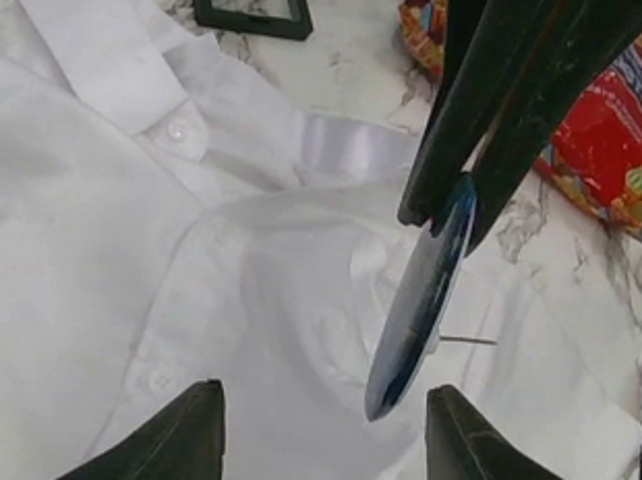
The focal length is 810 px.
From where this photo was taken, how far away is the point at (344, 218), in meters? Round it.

0.38 meters.

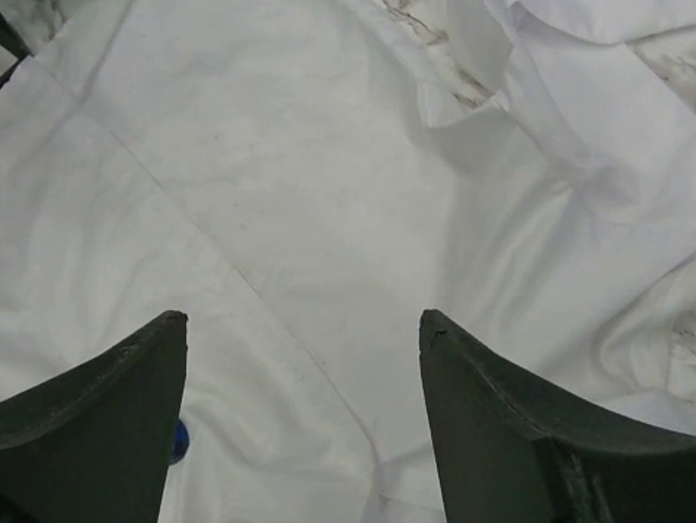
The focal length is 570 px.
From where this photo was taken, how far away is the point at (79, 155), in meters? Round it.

0.47 meters.

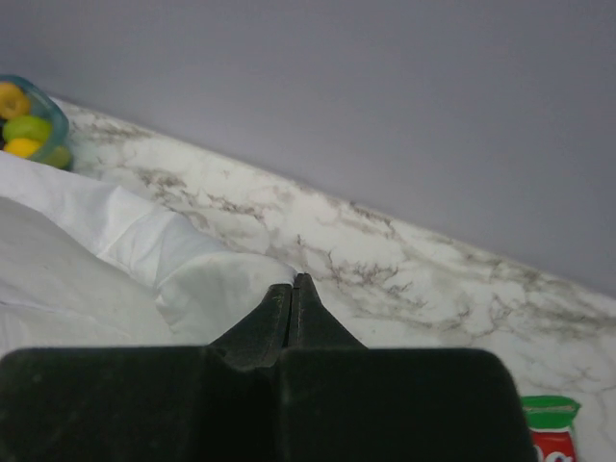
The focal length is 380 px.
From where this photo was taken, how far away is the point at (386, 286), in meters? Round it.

0.50 meters.

